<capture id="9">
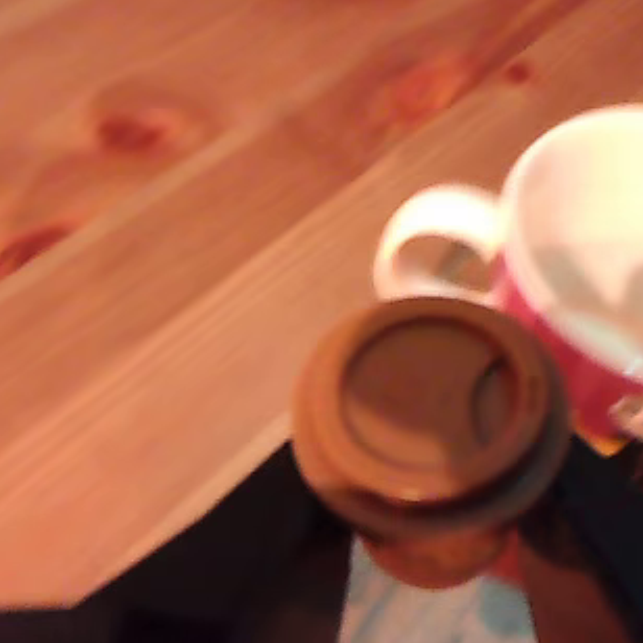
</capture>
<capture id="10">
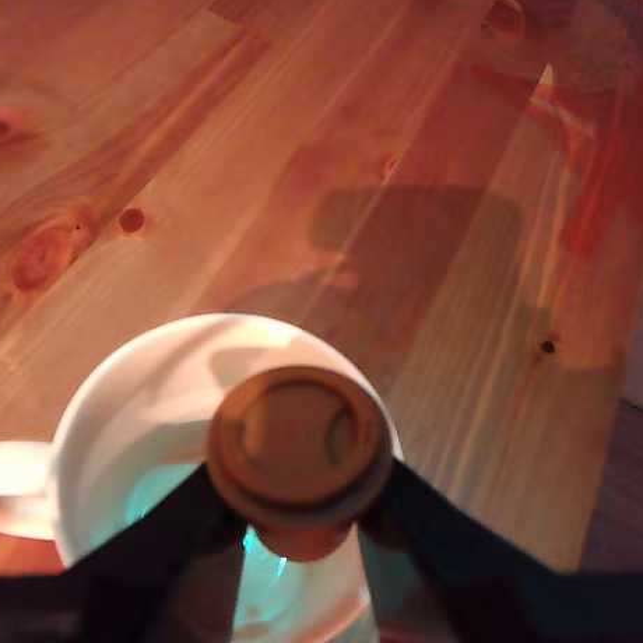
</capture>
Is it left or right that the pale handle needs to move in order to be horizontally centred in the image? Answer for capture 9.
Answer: left
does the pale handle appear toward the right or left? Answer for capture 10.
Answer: left
